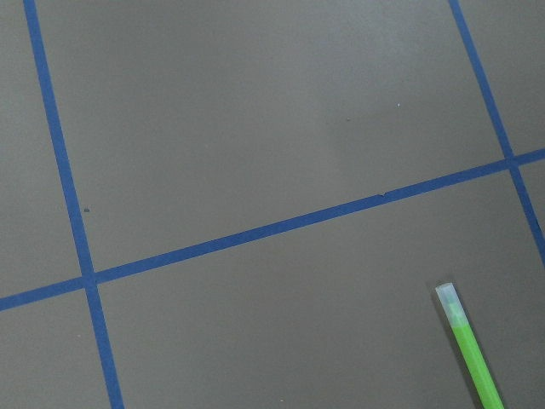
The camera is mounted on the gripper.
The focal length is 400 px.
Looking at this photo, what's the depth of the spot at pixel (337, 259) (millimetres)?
359 millimetres

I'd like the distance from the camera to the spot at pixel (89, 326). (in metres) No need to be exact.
0.34 metres

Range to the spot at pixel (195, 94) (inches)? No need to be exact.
15 inches

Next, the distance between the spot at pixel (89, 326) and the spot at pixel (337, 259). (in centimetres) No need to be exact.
22 centimetres

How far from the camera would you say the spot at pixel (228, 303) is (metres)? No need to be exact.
0.35 metres

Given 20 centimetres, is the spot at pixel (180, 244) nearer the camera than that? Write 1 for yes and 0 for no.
0

